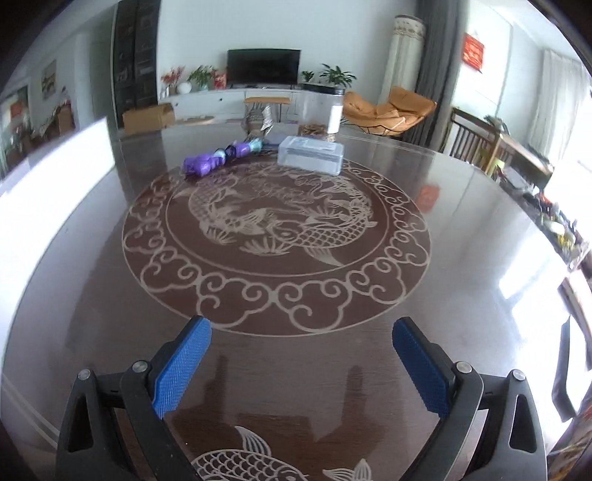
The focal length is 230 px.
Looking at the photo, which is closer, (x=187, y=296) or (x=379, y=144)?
(x=187, y=296)

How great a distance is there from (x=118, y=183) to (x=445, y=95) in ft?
9.016

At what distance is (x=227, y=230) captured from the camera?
20.8cm

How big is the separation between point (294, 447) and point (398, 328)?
8.7 cm

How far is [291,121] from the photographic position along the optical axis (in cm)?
250.0

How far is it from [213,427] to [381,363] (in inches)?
4.39

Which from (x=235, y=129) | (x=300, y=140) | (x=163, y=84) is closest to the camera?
(x=300, y=140)

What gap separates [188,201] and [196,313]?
0.476 ft

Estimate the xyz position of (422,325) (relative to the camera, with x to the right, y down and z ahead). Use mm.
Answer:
(98, 64, 148)

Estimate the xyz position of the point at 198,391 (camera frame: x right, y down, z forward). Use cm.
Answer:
(-5.7, 8.7, 10.3)

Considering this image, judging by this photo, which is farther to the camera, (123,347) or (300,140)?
(300,140)

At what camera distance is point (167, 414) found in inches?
3.46

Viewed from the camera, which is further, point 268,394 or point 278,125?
point 278,125

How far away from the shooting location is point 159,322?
132 millimetres

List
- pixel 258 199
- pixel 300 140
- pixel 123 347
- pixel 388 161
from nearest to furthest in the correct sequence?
1. pixel 123 347
2. pixel 258 199
3. pixel 300 140
4. pixel 388 161

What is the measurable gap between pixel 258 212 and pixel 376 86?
3.022m

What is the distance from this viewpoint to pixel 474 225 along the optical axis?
0.273 m

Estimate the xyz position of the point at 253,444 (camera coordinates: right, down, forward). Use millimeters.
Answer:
(-24, 108, 84)

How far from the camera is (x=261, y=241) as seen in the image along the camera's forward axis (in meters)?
0.200

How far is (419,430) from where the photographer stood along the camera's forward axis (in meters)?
0.088

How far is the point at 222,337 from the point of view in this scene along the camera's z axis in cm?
13.2

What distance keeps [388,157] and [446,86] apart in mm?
2363

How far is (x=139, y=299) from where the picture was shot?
14.2cm
